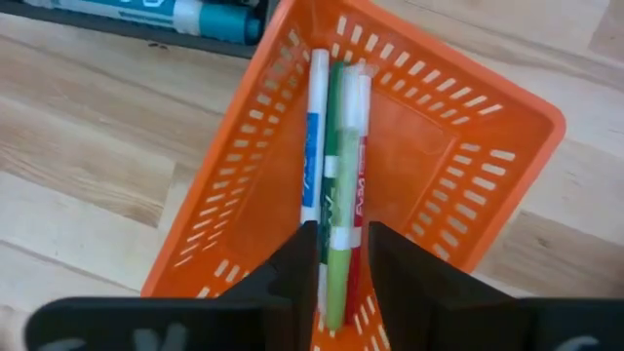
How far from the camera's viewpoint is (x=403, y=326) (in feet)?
0.243

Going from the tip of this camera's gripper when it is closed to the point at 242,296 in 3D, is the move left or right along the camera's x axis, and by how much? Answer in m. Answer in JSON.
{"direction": "left", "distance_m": 0.023}

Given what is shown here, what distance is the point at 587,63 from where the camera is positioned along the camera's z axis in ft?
0.525

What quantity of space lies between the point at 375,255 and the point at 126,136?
0.167m

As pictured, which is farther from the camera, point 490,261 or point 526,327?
point 490,261

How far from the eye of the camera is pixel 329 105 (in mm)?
146

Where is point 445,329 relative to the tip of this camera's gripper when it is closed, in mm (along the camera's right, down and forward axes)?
(13, 9, -53)

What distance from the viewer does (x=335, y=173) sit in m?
0.147

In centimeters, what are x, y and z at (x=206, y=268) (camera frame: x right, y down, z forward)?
(-5.4, 4.7, 15.9)

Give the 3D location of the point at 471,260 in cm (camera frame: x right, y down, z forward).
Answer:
(5.9, 3.1, 11.7)

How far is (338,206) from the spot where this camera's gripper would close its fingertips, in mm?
41

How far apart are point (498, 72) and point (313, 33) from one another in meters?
0.102

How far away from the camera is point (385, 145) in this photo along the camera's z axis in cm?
17.4

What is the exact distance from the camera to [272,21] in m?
0.111

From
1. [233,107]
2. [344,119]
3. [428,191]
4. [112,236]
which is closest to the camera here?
[233,107]

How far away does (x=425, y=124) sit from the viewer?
0.170 m

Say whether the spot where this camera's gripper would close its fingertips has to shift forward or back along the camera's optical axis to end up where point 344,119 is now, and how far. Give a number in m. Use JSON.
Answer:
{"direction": "forward", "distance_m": 0.034}

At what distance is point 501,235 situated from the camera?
0.178 meters

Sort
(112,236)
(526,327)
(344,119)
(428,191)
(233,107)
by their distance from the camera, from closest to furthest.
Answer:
(526,327)
(233,107)
(344,119)
(428,191)
(112,236)

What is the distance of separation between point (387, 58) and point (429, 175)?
0.073 metres

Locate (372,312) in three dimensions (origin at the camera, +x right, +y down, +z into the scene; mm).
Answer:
(33, 74, 172)

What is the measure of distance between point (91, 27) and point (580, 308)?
18.3cm

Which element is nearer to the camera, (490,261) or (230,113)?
(230,113)

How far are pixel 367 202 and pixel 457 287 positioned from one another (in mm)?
118

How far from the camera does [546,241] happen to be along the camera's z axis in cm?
17.6

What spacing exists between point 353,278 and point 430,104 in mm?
95
